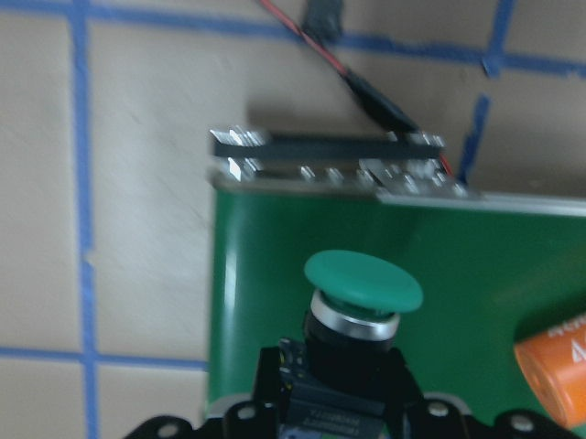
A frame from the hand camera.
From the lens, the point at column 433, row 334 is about 22.6 cm away.
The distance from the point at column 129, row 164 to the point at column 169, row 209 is 3.8 cm.
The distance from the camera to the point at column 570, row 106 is 26.9 cm.
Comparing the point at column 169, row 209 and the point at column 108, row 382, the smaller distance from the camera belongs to the point at column 169, row 209.
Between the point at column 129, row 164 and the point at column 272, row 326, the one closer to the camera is the point at column 272, row 326.
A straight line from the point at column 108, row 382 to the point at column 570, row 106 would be 38.2 cm long.
